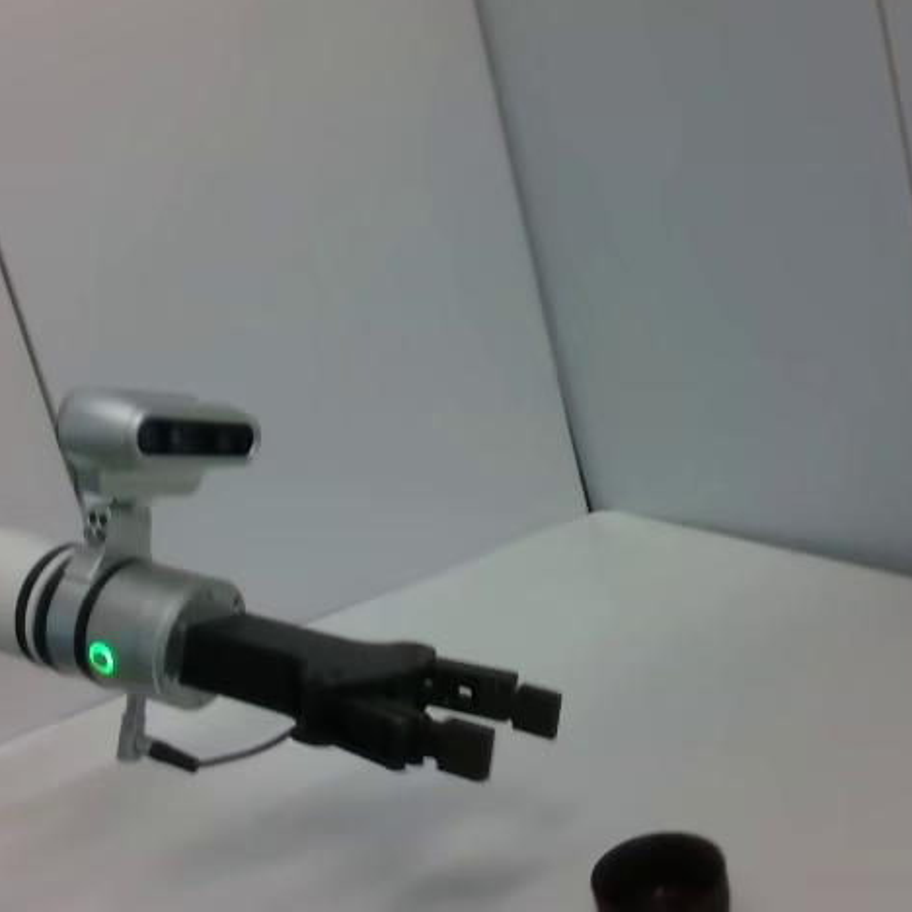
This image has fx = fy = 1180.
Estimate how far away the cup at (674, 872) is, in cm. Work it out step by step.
Physical size ≈ 5.0 cm
Endpoints: (593, 872), (725, 872)
Size in pixels = 725 - 593 = 132 px
Distance = focal length · physical size / size in pixels = 1180 · 5.0 / 132 = 44.7 cm
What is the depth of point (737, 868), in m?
0.482
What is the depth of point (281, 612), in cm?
92.4
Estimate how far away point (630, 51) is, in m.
0.796
